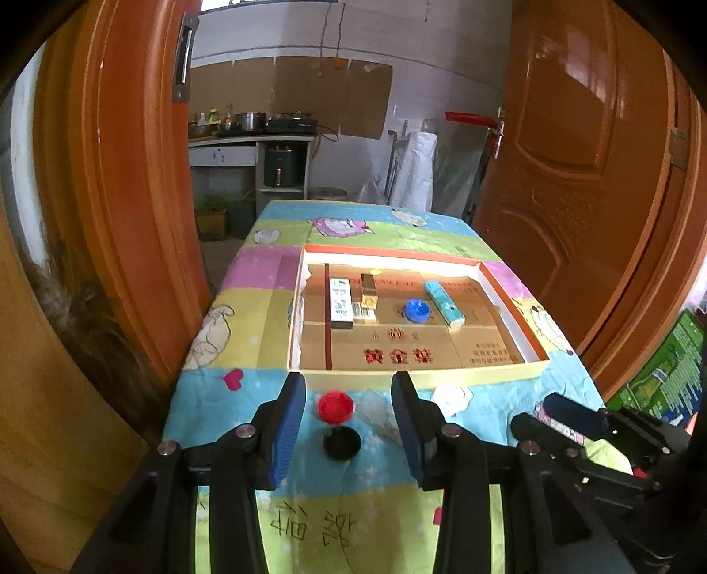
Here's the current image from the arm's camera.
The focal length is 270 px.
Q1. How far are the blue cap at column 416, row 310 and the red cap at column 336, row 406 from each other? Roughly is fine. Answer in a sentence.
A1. From the blue cap at column 416, row 310 to the red cap at column 336, row 406 it is 6 inches.

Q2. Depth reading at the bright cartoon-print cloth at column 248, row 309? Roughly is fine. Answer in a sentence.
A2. The camera is separated from the bright cartoon-print cloth at column 248, row 309 by 12 inches.

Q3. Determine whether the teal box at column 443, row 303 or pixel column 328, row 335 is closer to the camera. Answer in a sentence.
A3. For the teal box at column 443, row 303 versus pixel column 328, row 335, closer to the camera is pixel column 328, row 335.

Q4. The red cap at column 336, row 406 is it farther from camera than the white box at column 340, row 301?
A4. No.

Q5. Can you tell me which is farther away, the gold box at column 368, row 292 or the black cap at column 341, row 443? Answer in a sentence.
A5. Looking at the gold box at column 368, row 292 and the black cap at column 341, row 443, the one further back is the gold box.

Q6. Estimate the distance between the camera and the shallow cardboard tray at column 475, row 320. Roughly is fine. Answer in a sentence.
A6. Looking through the camera, the shallow cardboard tray at column 475, row 320 is about 14 inches away.

